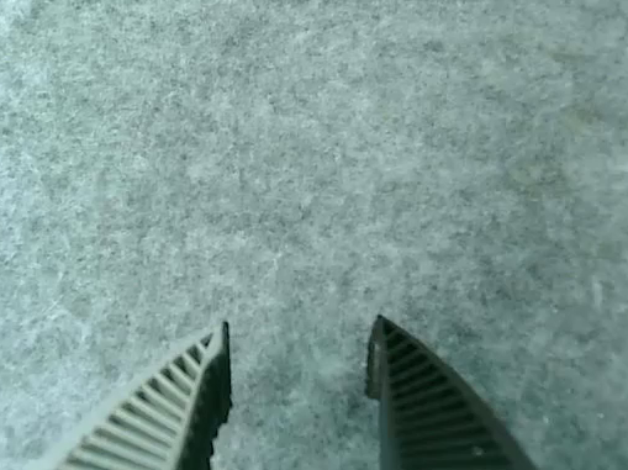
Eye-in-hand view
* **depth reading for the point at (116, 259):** 16.0 centimetres
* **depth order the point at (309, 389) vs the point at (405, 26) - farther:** the point at (405, 26)
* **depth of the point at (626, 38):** 17.8 centimetres
